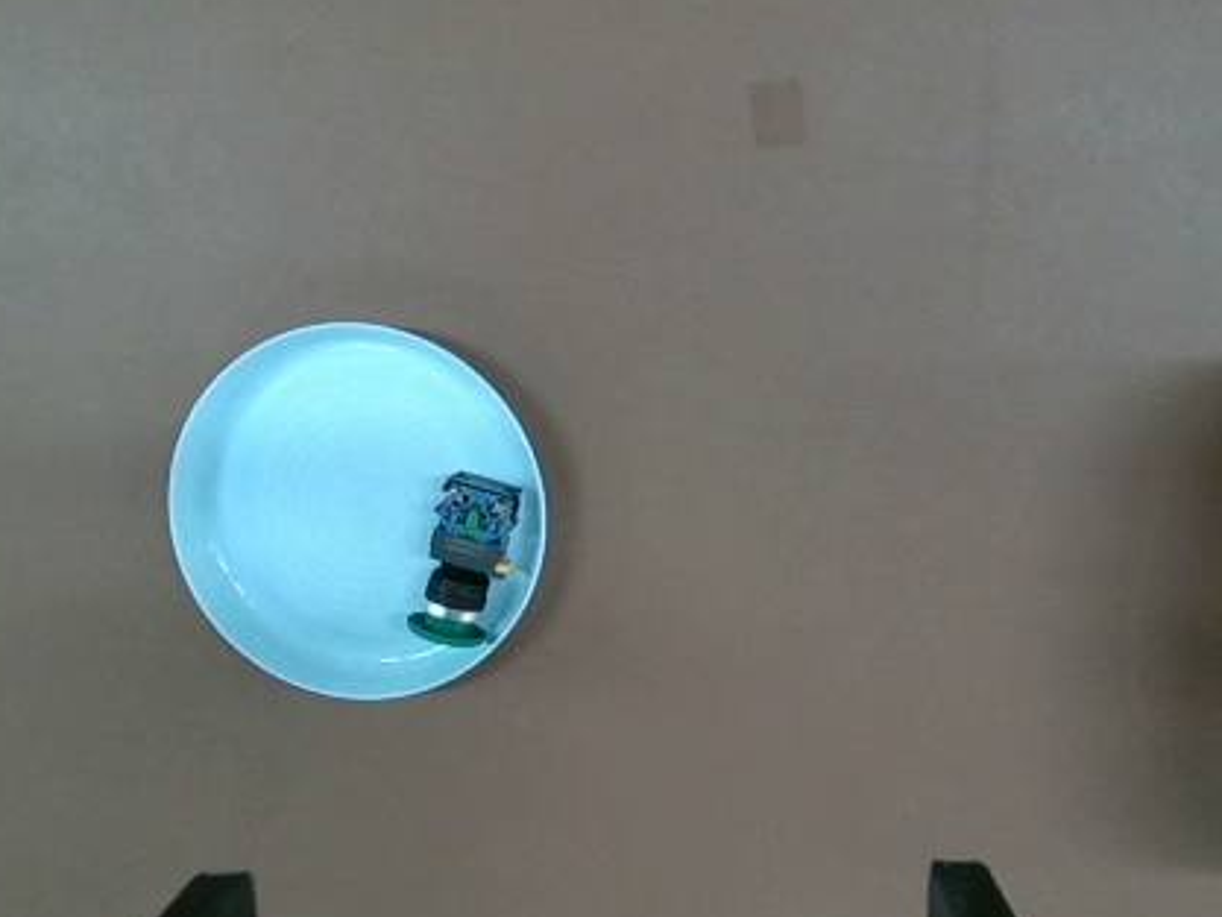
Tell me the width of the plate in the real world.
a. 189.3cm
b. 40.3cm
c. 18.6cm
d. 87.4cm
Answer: c
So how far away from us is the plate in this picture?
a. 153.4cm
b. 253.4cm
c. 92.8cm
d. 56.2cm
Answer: d
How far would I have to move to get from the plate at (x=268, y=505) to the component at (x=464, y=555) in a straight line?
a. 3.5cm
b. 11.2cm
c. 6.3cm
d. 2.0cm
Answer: b
